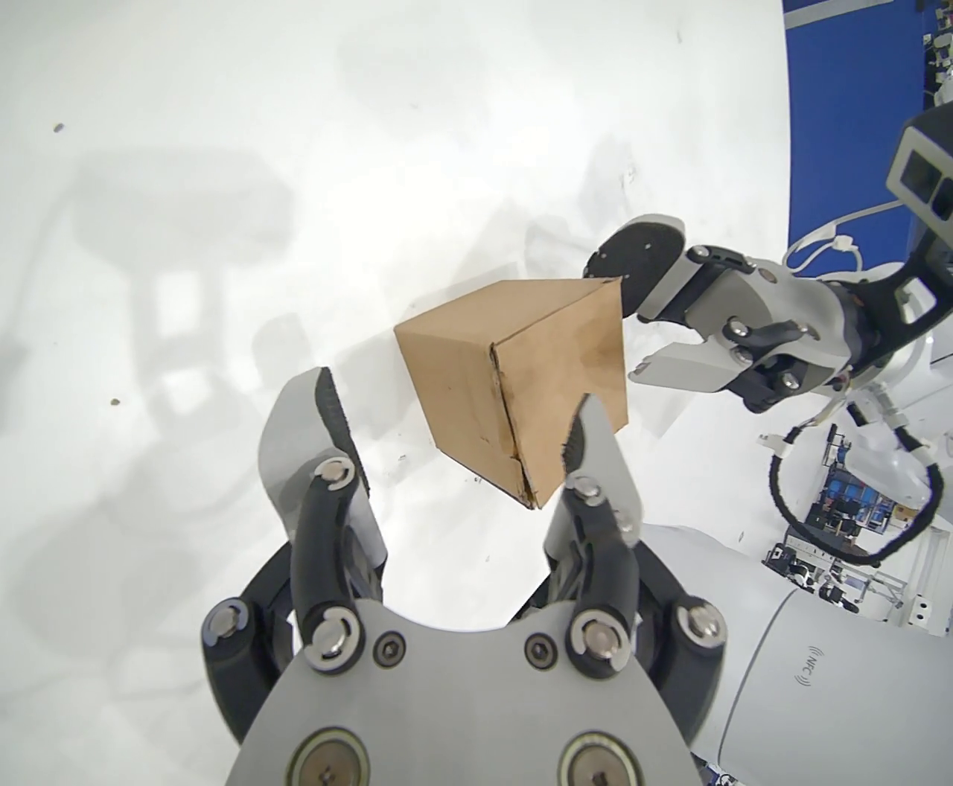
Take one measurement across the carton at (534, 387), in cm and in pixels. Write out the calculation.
Actual size ≈ 11.0 cm
Opposite edges: (429, 428), (623, 354)
Size in the image = √((623 - 429)² + (428 - 354)²) = 208 px
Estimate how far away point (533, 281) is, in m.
0.198
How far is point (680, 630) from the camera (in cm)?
6.7
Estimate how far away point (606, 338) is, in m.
0.167
